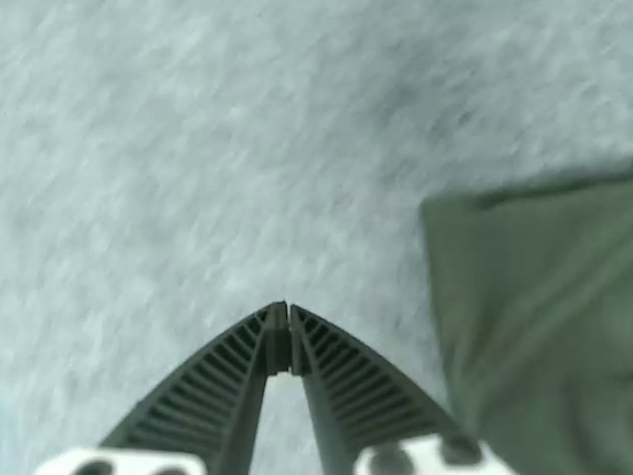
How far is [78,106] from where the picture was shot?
251 millimetres

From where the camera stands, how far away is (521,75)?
0.757 ft

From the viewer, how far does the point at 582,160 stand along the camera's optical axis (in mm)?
230

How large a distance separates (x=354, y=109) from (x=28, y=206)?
0.19 m

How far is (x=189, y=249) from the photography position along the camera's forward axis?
0.817 feet

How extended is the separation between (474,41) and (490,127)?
44 millimetres

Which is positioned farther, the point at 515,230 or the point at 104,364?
the point at 104,364

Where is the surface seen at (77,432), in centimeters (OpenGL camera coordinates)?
(-13.7, -11.2, -26.0)

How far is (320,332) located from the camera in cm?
11.8

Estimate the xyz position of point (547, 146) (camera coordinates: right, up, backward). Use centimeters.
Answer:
(11.7, 4.6, -23.1)

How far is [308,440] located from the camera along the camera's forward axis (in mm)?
249

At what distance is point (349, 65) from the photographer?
238mm

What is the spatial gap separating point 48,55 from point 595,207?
304 millimetres

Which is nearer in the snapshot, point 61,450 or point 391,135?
point 391,135

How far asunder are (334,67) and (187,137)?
0.286ft

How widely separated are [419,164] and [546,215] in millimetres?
69

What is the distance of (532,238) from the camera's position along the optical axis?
0.23 m

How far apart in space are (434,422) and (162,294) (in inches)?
7.84

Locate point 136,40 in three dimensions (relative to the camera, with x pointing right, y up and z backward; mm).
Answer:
(-98, 107, -247)

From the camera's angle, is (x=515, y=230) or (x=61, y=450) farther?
(x=61, y=450)

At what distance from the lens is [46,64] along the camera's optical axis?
0.25 meters
